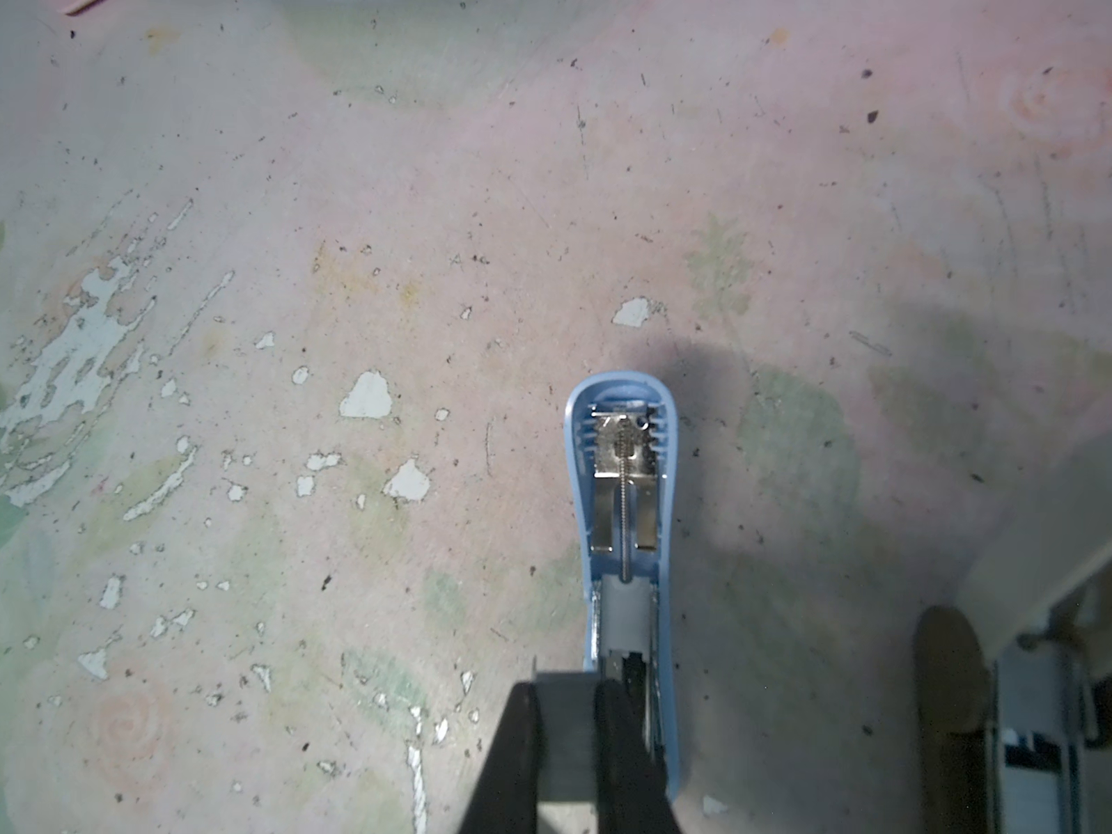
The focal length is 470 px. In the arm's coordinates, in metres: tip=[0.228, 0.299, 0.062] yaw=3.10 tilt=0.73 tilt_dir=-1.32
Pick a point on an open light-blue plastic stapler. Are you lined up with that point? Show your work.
Open light-blue plastic stapler: at (627, 507)
Spot straight below the gripper: (555, 706)
Error right in the image ≈ 0.012 m
Error up in the image ≈ 0.040 m
Image right, in the arm's axes = (cos(yaw), sin(yaw)) = (cos(3.10), sin(3.10)) = (-0.999, 0.042)
Image up, in the arm's axes = (-sin(yaw), cos(yaw)) = (-0.042, -0.999)
Move = error right * image right + error up * image up = 0.012 * (-0.999, 0.042) + 0.040 * (-0.042, -0.999) = (-0.014, -0.039) m
Goal = tip + move = (0.228, 0.299) + (-0.014, -0.039) = (0.214, 0.260) m
Length of the move = sqrt((-0.014)^2 + (-0.039)^2) = 0.041 m
Lined up (within 0.02 m)? 0.041 >= 0.02, so no
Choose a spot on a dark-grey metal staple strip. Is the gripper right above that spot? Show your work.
Dark-grey metal staple strip: at (564, 745)
Spot straight below the gripper: (555, 706)
Error right in the image ≈ 0.004 m
Error up in the image ≈ -0.003 m
Image right, in the arm's axes = (cos(yaw), sin(yaw)) = (cos(3.10), sin(3.10)) = (-0.999, 0.042)
Image up, in the arm's axes = (-sin(yaw), cos(yaw)) = (-0.042, -0.999)
Move = error right * image right + error up * image up = 0.004 * (-0.999, 0.042) + (-0.003) * (-0.042, -0.999) = (-0.004, 0.003) m
Goal = tip + move = (0.228, 0.299) + (-0.004, 0.003) = (0.224, 0.302) m
Length of the move = sqrt((-0.004)^2 + 0.003^2) = 0.005 m
Lined up (within 0.02 m)? 0.005 < 0.02, so yes
